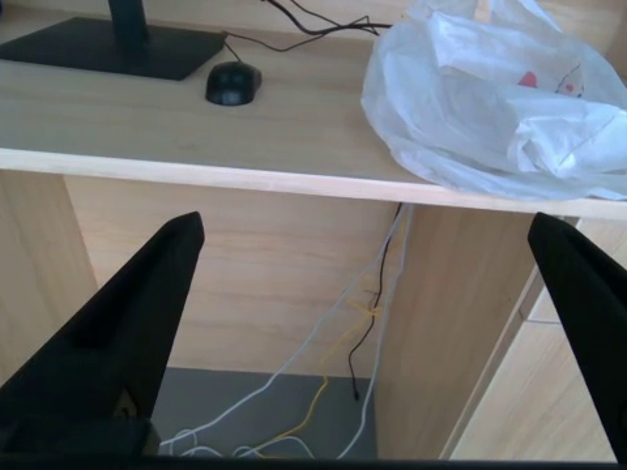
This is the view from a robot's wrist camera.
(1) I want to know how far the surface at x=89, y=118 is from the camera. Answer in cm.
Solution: Close to 39.0cm.
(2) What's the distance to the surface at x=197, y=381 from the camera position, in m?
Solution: The surface at x=197, y=381 sits about 1.177m away.
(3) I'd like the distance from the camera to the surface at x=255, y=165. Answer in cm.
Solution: It's about 33.2cm away.
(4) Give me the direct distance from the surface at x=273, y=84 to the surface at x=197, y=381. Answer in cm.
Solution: The distance is about 92.9cm.
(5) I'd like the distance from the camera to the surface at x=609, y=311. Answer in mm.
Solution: 89mm, roughly.
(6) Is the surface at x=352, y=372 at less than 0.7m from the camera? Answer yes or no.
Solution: no
